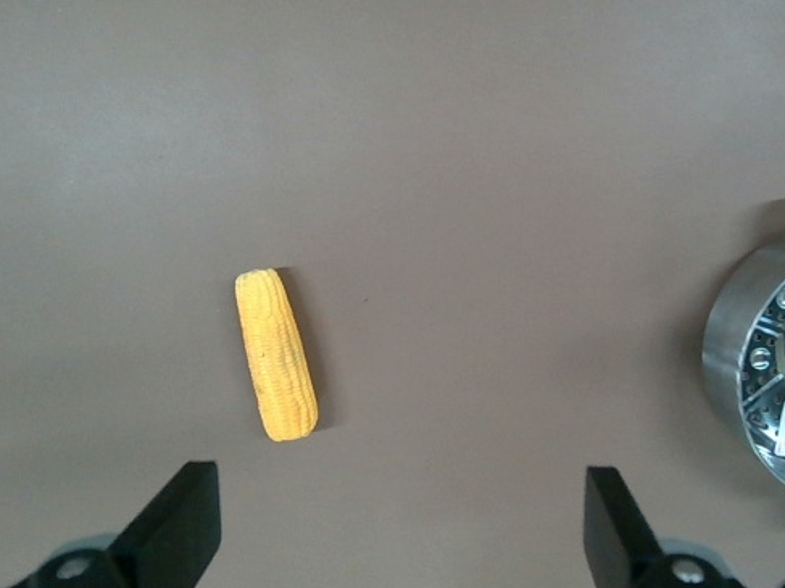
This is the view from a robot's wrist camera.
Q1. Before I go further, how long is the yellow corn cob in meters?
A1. 0.153 m

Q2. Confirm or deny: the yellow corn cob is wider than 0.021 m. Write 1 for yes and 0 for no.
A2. 1

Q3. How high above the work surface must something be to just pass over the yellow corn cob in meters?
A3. 0.046 m

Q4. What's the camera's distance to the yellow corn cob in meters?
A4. 0.539 m

